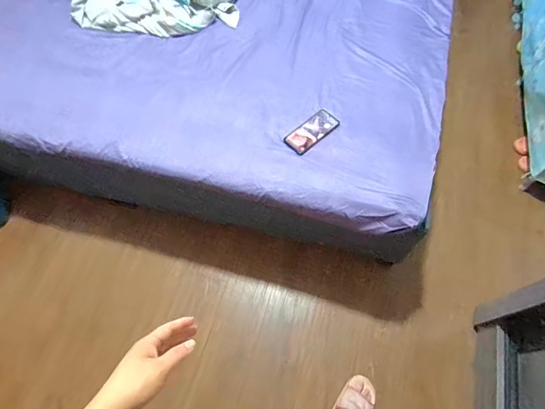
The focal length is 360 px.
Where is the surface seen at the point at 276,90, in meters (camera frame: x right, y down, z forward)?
(0.015, -0.371, 1.178)

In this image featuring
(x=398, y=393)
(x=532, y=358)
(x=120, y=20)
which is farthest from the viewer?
(x=120, y=20)

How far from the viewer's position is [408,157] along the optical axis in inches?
40.33

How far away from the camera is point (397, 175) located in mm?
997

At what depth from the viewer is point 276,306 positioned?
4.290 ft

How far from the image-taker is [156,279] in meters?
1.391

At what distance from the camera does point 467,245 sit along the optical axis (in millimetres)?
1392

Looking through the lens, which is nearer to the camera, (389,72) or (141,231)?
(389,72)

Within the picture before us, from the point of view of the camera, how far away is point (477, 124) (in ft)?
4.861

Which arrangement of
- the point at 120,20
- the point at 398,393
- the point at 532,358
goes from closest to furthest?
the point at 532,358, the point at 398,393, the point at 120,20

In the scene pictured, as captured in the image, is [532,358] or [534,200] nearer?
[532,358]

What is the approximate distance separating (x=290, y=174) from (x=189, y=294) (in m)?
0.645

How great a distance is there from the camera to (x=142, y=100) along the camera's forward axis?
1.171 m

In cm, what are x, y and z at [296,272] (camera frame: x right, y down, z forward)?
(9.2, 25.8, 136.6)

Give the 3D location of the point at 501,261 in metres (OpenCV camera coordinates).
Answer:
(0.860, 0.212, 1.335)

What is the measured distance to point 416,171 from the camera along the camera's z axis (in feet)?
3.294

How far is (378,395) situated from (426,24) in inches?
51.41

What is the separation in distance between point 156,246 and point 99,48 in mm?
756

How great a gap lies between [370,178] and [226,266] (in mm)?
694

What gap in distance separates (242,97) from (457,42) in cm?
158.3

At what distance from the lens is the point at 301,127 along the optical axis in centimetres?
109.5

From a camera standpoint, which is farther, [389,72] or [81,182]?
[81,182]

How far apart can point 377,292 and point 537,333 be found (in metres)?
0.476
